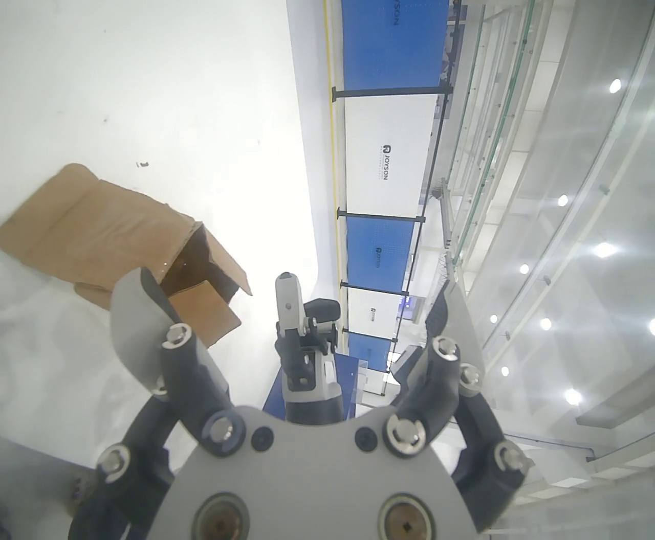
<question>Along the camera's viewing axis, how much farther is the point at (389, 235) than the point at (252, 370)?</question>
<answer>299 centimetres</answer>
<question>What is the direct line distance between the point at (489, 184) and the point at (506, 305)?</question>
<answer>250 centimetres</answer>
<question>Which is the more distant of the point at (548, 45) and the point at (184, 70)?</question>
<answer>the point at (548, 45)</answer>
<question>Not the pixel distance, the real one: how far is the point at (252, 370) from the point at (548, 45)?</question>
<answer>600 centimetres</answer>
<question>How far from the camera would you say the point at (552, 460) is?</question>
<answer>356 centimetres</answer>
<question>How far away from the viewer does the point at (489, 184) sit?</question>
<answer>475 centimetres</answer>
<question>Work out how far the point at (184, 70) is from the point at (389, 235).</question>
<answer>343 centimetres</answer>
